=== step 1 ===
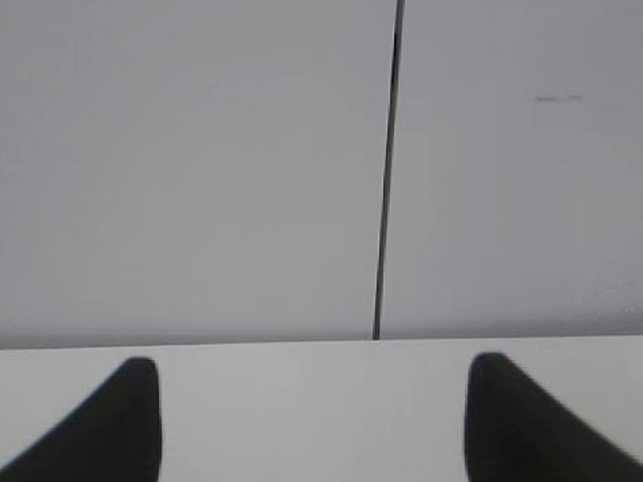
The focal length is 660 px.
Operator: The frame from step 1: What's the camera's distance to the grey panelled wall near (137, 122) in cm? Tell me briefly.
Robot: I'd estimate 51.7 cm.
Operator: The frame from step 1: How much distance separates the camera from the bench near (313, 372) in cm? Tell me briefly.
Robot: 58.4 cm or so.
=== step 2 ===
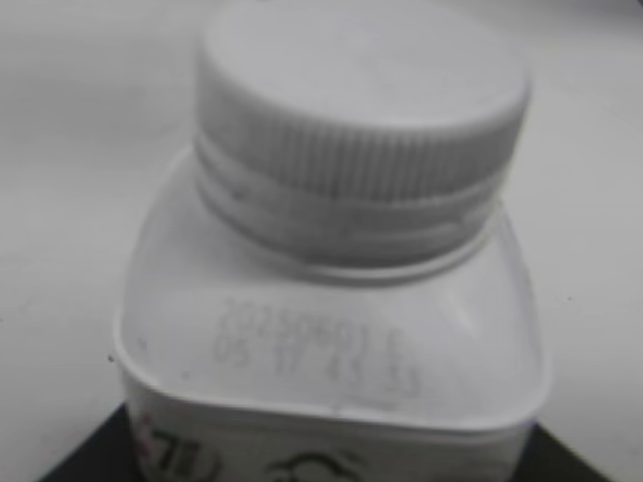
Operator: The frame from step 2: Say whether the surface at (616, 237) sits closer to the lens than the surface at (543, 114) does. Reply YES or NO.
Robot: YES
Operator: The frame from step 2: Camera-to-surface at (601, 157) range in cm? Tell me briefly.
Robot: Estimated at 26.9 cm.
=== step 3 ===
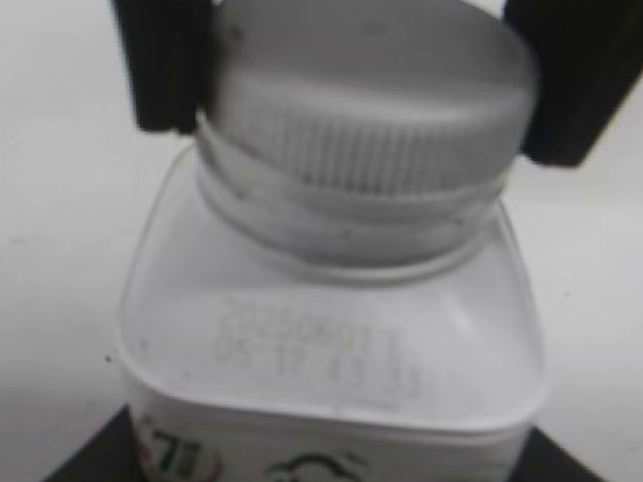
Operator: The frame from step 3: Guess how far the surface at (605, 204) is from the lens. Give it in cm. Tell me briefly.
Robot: Around 24.5 cm.
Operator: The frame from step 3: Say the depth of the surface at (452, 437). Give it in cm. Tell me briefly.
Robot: 7.6 cm or so.
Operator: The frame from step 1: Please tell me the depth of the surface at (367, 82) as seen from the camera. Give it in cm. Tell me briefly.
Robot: The camera is 52.3 cm from the surface at (367, 82).
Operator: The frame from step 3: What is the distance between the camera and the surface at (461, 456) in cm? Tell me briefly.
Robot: It's about 7.8 cm away.
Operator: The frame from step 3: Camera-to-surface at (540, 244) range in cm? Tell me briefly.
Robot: About 22.3 cm.
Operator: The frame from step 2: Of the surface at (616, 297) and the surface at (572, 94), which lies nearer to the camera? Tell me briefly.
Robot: Going with the surface at (616, 297).
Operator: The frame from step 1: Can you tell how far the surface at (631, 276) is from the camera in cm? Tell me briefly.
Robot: About 64.3 cm.
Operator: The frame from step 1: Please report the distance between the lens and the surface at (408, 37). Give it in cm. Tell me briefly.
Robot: Estimated at 51.1 cm.
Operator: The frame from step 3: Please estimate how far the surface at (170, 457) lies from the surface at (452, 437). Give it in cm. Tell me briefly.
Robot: Looks like 3.2 cm.
